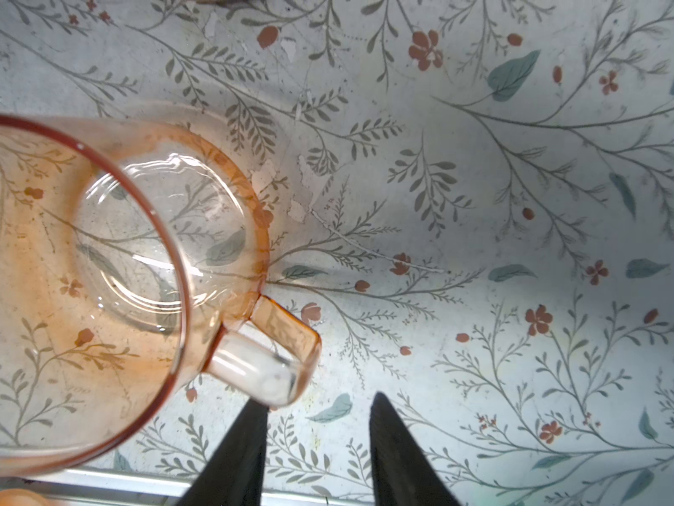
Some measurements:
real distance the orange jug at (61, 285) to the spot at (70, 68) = 3.8 in
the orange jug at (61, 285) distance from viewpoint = 5.3 in
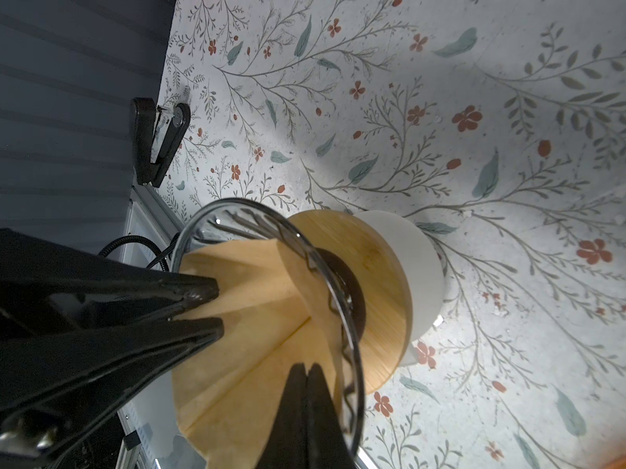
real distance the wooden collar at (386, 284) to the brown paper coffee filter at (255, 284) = 2.6 in
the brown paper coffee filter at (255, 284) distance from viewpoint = 5.3 in
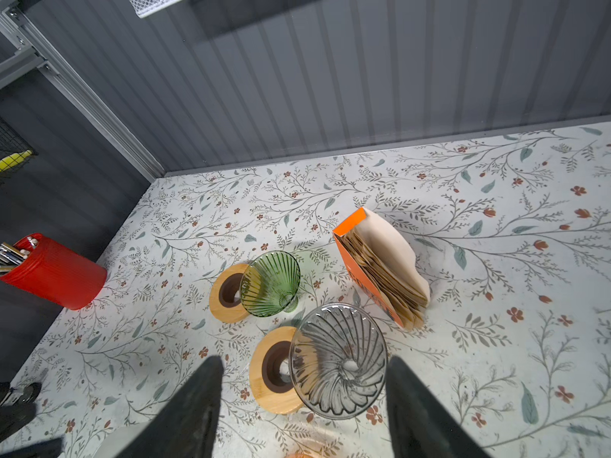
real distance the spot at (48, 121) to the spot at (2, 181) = 10.1 in
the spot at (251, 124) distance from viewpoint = 25.6 in
